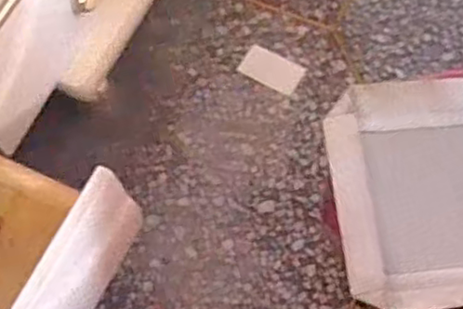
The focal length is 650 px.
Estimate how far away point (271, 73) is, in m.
0.98
